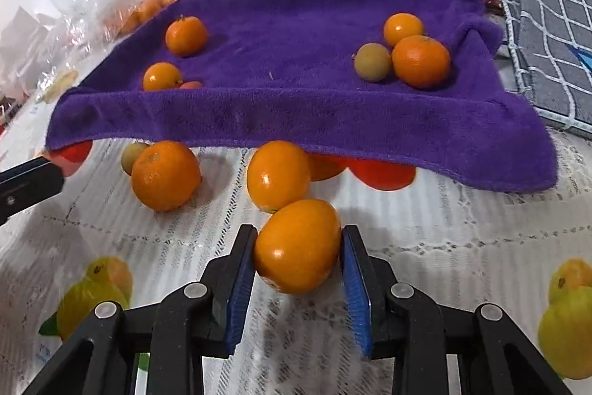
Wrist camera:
**If the purple towel at (274,71) is your reference, is the orange at (296,246) up or down in this image?**
down

**In relation to the purple towel at (274,71), is the green fruit at (372,58) right or left in the image?**
right

**If the gripper picked up the green fruit at (372,58), would it bring it closer to the camera or farther from the camera to place it at the orange at (296,246)?**
closer

**Is the orange at (296,246) more than 2 inches wide? Write 1 for yes and 0 for no.**
0

**Can you tell whether the purple towel at (274,71) is farther from the camera or closer to it than the orange at (296,246)?**
farther

